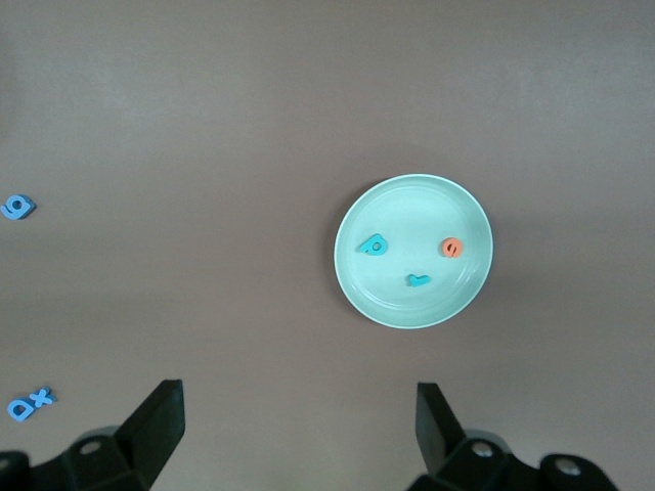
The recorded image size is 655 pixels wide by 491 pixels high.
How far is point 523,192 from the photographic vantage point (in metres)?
0.503

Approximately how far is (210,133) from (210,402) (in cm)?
36.7

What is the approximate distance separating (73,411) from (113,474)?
1.905ft

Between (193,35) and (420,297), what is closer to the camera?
(193,35)

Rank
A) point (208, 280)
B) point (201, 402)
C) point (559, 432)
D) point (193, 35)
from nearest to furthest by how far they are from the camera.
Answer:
point (193, 35) → point (208, 280) → point (201, 402) → point (559, 432)

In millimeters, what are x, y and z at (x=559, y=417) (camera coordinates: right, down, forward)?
(344, 257, 589)

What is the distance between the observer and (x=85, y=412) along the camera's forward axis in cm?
55.4

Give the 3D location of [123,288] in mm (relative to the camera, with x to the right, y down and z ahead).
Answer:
(-268, 54, 511)

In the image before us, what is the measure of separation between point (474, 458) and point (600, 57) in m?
0.543

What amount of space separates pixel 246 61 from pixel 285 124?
8.1cm

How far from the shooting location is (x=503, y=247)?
519mm

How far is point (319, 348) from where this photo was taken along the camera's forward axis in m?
0.544

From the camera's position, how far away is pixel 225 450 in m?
0.579

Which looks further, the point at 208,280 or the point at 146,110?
the point at 208,280

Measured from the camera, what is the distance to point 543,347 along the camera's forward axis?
0.559 metres

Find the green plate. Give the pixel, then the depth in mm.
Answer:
[409,210], 498 mm

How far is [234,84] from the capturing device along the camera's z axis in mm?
458

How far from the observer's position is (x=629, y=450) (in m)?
0.609
